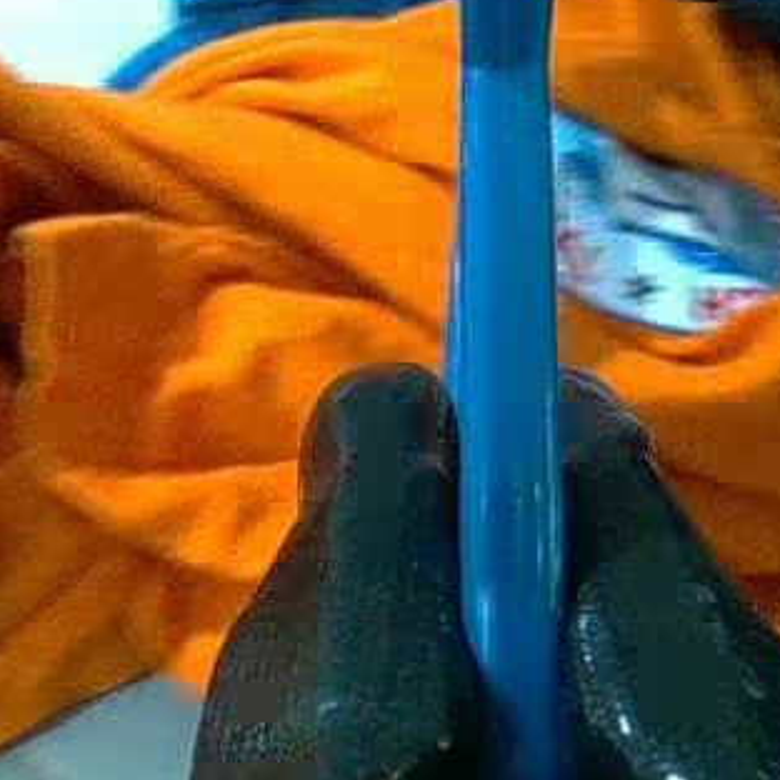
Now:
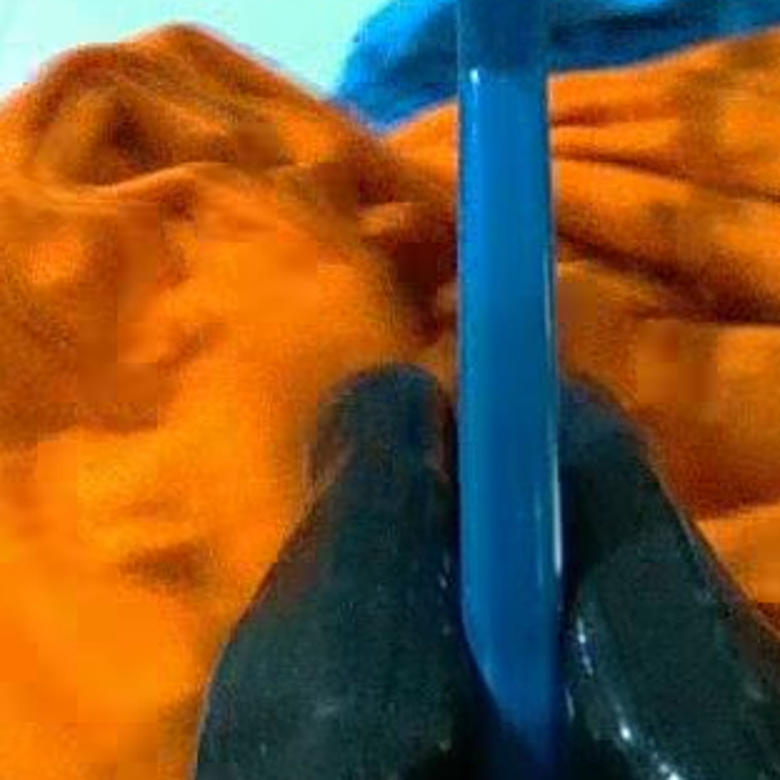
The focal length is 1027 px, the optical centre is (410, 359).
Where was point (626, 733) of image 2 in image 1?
on the gripper
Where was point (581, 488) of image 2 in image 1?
on the gripper
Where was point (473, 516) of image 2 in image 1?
on the gripper
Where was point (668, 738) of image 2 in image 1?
on the gripper
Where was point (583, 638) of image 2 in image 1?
on the gripper
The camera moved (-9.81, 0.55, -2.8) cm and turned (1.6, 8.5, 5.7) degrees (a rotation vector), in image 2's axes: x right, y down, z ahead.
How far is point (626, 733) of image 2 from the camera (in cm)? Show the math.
In image 1: it moves with the camera, so can't triangulate
Estimated depth ≈ 5.8 cm
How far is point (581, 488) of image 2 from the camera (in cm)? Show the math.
In image 1: it moves with the camera, so can't triangulate
Estimated depth ≈ 7.4 cm
